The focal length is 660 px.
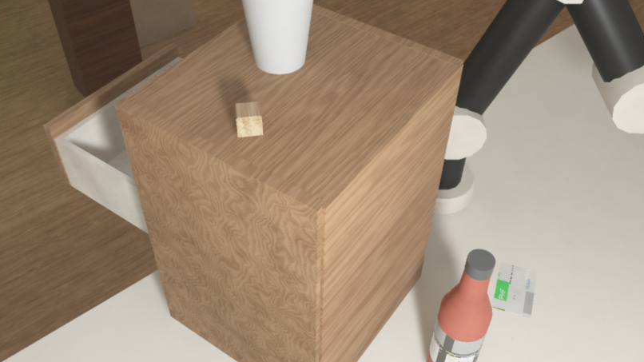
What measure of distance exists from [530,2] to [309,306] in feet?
1.549

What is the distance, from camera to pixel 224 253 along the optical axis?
0.704 metres

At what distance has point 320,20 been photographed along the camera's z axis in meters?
0.768

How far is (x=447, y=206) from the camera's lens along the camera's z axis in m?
1.045

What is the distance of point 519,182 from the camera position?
43.95 inches

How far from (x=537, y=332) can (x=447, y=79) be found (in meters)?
0.418

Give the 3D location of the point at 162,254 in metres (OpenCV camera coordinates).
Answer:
(-0.196, 0.090, 0.805)

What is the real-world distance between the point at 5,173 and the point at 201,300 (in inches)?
57.14

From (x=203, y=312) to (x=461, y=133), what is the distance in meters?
0.439

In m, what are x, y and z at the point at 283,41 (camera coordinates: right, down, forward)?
(-0.039, -0.140, 0.658)

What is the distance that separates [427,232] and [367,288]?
170 mm

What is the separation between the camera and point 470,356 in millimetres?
789

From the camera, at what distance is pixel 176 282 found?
83.0 centimetres

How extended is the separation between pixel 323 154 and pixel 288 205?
6.2cm

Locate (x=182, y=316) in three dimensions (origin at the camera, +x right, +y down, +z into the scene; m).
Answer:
(-0.190, 0.185, 0.891)

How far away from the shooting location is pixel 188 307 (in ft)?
2.814

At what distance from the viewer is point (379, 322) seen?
0.881 m

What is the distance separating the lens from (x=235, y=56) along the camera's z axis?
0.714 m
